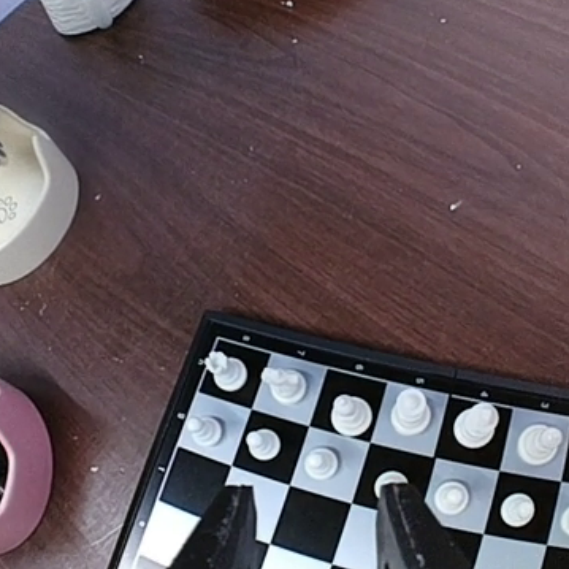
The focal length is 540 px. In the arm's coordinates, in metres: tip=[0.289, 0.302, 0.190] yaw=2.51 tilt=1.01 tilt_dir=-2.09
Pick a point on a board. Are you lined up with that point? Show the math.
Board: pixel (316, 523)
Going straight down, the gripper lands at: (379, 524)
Error right in the image ≈ -0.030 m
Error up in the image ≈ 0.002 m
Image right, in the arm's axes = (cos(yaw), sin(yaw)) = (cos(2.51), sin(2.51)) = (-0.807, 0.590)
Image up, in the arm's axes = (-sin(yaw), cos(yaw)) = (-0.590, -0.807)
Move = error right · image right + error up · image up = -0.030 · (-0.807, 0.590) + 0.002 · (-0.590, -0.807) = (0.023, -0.019) m
Goal = tip + move = (0.289, 0.302) + (0.023, -0.019) = (0.312, 0.283) m
Length of the move = √(0.023² + (-0.019)²) = 0.030 m
Lined up (within 0.02 m)? 0.030 ≥ 0.02, so no
